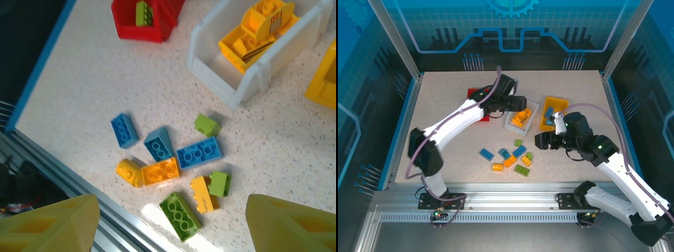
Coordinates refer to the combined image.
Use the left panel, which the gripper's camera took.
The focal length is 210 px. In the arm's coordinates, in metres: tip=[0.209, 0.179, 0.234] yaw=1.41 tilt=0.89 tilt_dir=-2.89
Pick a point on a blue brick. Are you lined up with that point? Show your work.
Blue brick: pixel (199, 153)
Going straight down, the gripper lands at: (243, 199)
Error right in the image: about -0.055 m
Error up in the image: about 0.069 m
Image right, in the arm's axes = (cos(yaw), sin(yaw)) = (cos(1.41), sin(1.41)) = (0.160, 0.987)
Image up, in the arm's axes = (-sin(yaw), cos(yaw)) = (-0.987, 0.160)
Move = error right * image right + error up * image up = -0.055 * (0.160, 0.987) + 0.069 * (-0.987, 0.160) = (-0.077, -0.043) m
Goal = tip + move = (0.209, 0.179) + (-0.077, -0.043) = (0.132, 0.136) m
Distance to move = sqrt((-0.077)^2 + (-0.043)^2) = 0.088 m
Lined up (within 0.02 m)? 0.088 >= 0.02, so no
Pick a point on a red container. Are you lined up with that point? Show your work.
Red container: pixel (132, 28)
Going straight down, the gripper lands at: (243, 199)
Error right in the image: about -0.169 m
Error up in the image: about 0.332 m
Image right, in the arm's axes = (cos(yaw), sin(yaw)) = (cos(1.41), sin(1.41)) = (0.160, 0.987)
Image up, in the arm's axes = (-sin(yaw), cos(yaw)) = (-0.987, 0.160)
Move = error right * image right + error up * image up = -0.169 * (0.160, 0.987) + 0.332 * (-0.987, 0.160) = (-0.355, -0.114) m
Goal = tip + move = (0.209, 0.179) + (-0.355, -0.114) = (-0.146, 0.065) m
Distance to move = sqrt((-0.355)^2 + (-0.114)^2) = 0.373 m
Lined up (within 0.02 m)? 0.373 >= 0.02, so no
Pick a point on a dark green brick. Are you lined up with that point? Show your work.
Dark green brick: pixel (179, 216)
Going straight down, the gripper lands at: (243, 199)
Error right in the image: about -0.091 m
Error up in the image: about -0.023 m
Image right, in the arm's axes = (cos(yaw), sin(yaw)) = (cos(1.41), sin(1.41)) = (0.160, 0.987)
Image up, in the arm's axes = (-sin(yaw), cos(yaw)) = (-0.987, 0.160)
Move = error right * image right + error up * image up = -0.091 * (0.160, 0.987) + (-0.023) * (-0.987, 0.160) = (0.008, -0.093) m
Goal = tip + move = (0.209, 0.179) + (0.008, -0.093) = (0.217, 0.086) m
Distance to move = sqrt(0.008^2 + (-0.093)^2) = 0.093 m
Lined up (within 0.02 m)? 0.093 >= 0.02, so no
